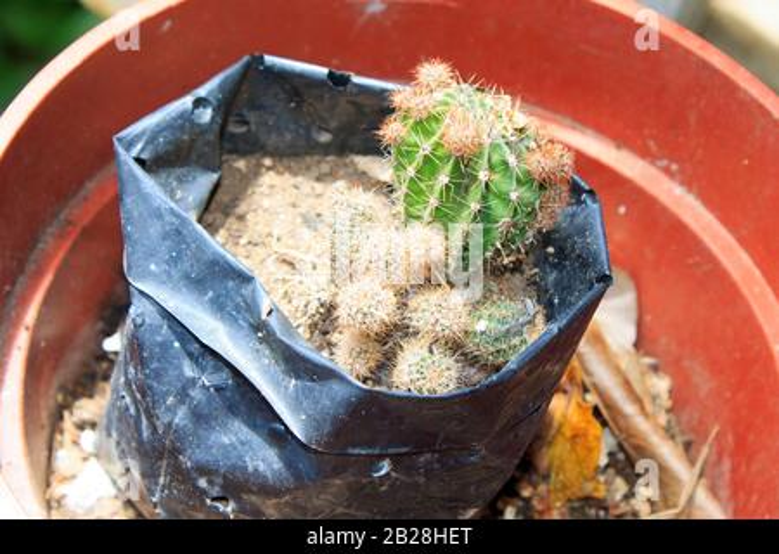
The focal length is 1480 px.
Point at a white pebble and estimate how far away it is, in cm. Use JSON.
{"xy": [87, 489], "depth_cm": 38.5}
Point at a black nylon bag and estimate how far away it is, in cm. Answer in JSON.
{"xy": [250, 360], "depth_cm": 32.9}
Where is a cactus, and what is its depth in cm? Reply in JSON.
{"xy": [473, 160], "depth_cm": 31.8}
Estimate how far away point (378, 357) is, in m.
0.333
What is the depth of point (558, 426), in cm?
39.7
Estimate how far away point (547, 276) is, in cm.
35.7
